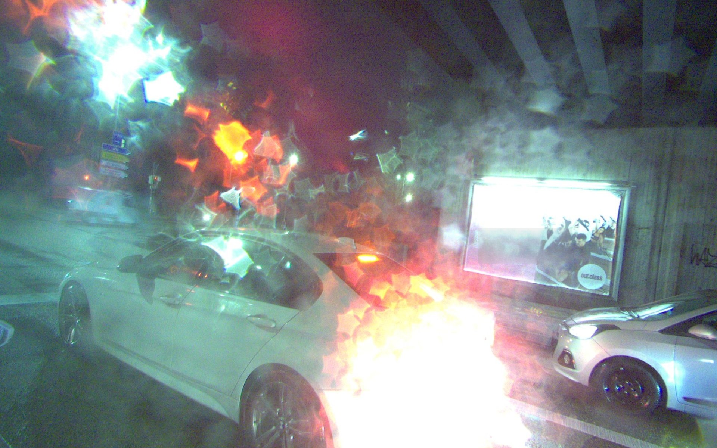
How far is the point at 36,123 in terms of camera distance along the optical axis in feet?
178

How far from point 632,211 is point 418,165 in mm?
28705

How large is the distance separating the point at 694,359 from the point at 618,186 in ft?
22.1

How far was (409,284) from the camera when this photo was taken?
329cm

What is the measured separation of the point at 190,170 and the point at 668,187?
4220 cm

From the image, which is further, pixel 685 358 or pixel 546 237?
pixel 546 237

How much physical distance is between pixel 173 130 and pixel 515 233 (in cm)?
5805

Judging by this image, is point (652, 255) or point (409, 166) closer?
point (652, 255)

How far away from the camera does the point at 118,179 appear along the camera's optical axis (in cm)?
2486

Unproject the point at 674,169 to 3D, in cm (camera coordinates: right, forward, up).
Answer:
(745, 872, 147)

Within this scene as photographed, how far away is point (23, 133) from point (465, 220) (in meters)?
67.0

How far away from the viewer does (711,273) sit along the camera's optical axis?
27.2 ft

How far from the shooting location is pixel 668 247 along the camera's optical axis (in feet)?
28.5

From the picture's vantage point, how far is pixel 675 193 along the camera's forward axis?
8696 mm

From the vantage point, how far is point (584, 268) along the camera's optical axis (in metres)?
9.40

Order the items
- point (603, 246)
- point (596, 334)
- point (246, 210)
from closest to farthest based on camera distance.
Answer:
1. point (596, 334)
2. point (603, 246)
3. point (246, 210)

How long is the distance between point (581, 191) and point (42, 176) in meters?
59.4

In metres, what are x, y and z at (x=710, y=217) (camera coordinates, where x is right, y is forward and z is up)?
(7.94, 8.34, 0.36)

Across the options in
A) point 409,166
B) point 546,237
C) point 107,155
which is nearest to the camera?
point 546,237

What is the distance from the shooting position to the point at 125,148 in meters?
25.0

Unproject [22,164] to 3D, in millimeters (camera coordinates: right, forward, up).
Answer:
(-47413, 51808, 9460)

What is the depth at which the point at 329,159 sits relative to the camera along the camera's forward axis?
29443 mm

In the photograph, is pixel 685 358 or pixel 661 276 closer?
pixel 685 358
